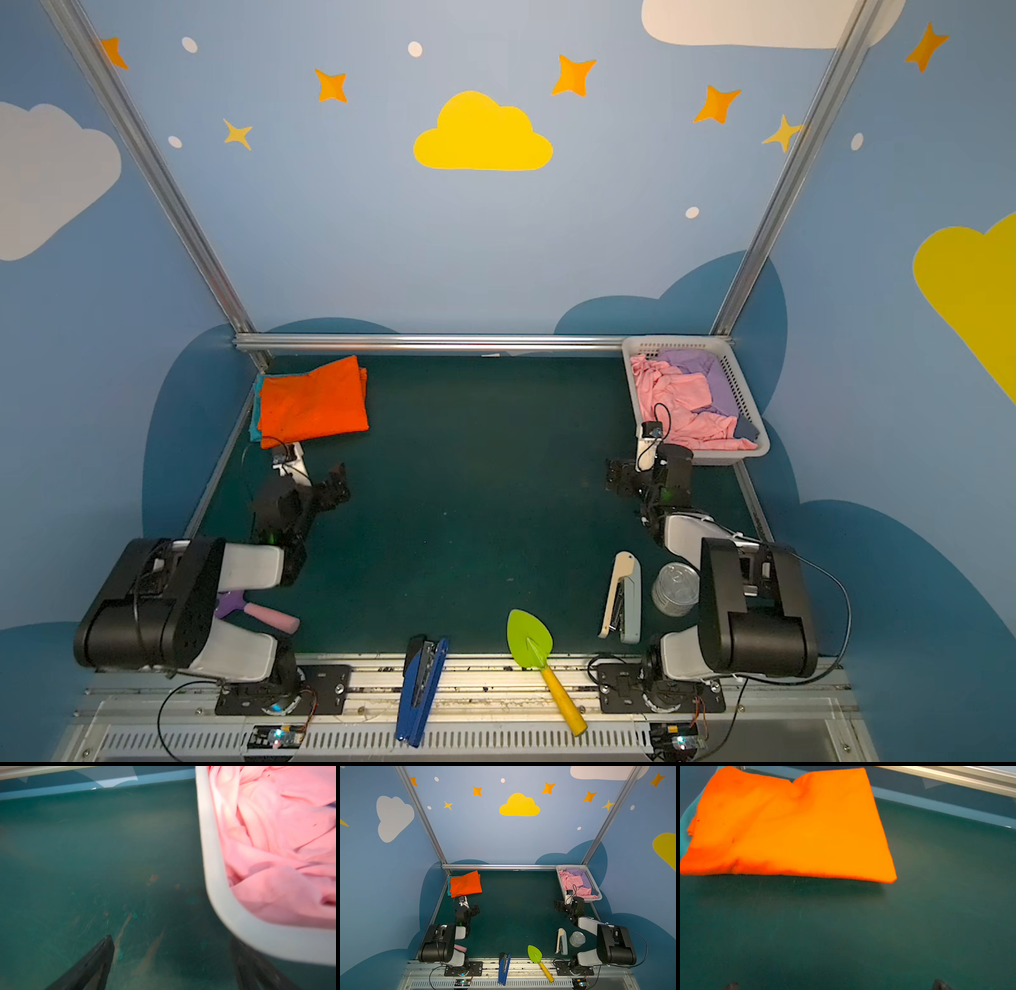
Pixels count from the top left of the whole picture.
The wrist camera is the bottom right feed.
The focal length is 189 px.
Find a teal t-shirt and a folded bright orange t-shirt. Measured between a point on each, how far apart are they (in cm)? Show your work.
Teal t-shirt: at (682, 834), depth ≈ 20.6 cm
Folded bright orange t-shirt: at (788, 827), depth ≈ 20.0 cm
Difference across the image ≈ 11.8 cm
Depth difference = 20.6 - 20.0 = 0.6 cm
Straight-line distance = √(difference across the image² + depth difference²) = √(11.8² + 0.6²) = 11.8 cm
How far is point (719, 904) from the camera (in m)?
0.188
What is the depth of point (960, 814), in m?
0.400
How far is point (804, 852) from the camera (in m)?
0.197
